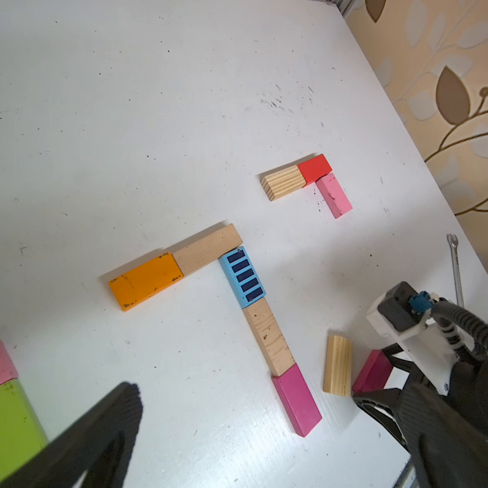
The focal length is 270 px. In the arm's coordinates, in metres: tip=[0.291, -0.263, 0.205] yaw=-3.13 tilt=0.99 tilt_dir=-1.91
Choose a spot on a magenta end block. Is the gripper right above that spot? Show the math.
Magenta end block: pixel (295, 399)
Where the gripper would land: (176, 385)
Gap right in the picture: about 0.117 m
Gap up in the picture: about -0.013 m
Picture right, in the arm's axes = (cos(yaw), sin(yaw)) = (cos(-3.13), sin(-3.13)) = (-1.000, -0.012)
Picture up, in the arm's axes = (-sin(yaw), cos(yaw)) = (0.012, -1.000)
Move = gap right * picture right + gap up * picture up = 0.117 * (-1.000, -0.012) + (-0.013) * (0.012, -1.000) = (-0.117, 0.012) m
New position = tip + move = (0.291, -0.263) + (-0.117, 0.012) = (0.174, -0.251) m
Length of the move = sqrt((-0.117)^2 + 0.012^2) = 0.118 m
Lined up (within 0.02 m)? 0.118 >= 0.02, so no
